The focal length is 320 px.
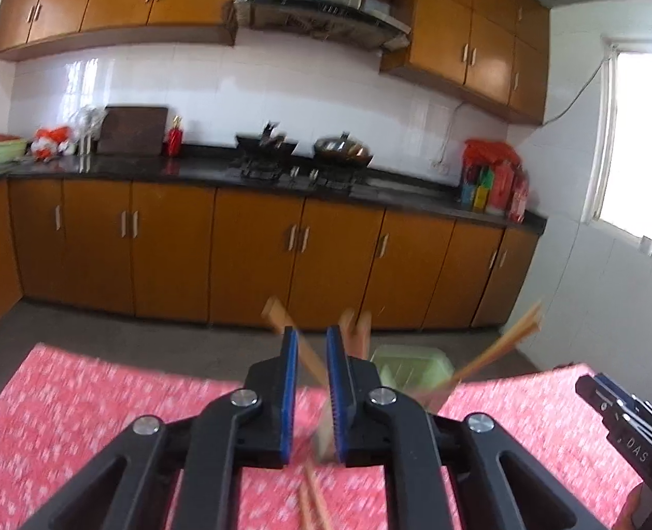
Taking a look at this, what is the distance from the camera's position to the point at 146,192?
1.164 metres

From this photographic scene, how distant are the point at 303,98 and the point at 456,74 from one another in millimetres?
899

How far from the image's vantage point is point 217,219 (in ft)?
4.228

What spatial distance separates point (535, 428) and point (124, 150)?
2.069 metres

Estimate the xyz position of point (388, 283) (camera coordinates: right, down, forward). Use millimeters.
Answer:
(320, 97, 1615)

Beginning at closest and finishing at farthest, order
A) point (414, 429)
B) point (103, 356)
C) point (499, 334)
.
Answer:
point (414, 429) < point (103, 356) < point (499, 334)

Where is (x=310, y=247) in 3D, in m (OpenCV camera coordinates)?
(-0.071, -0.078, 1.437)

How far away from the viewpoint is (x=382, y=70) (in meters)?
1.657

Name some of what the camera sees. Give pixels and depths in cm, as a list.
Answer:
- green holder [409, 366]: 35.4 cm
- red-patterned desk [70, 418]: 27.6 cm

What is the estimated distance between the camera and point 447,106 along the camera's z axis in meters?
1.861

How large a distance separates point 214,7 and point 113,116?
855 mm

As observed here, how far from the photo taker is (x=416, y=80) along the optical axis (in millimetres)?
1635

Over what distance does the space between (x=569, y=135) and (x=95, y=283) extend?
2.847 metres

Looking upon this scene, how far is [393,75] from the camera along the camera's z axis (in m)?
1.704

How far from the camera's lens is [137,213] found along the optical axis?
46.74 inches

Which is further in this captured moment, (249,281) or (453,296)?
(453,296)

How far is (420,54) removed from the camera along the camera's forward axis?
135.5 cm

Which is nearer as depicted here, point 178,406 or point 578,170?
point 178,406
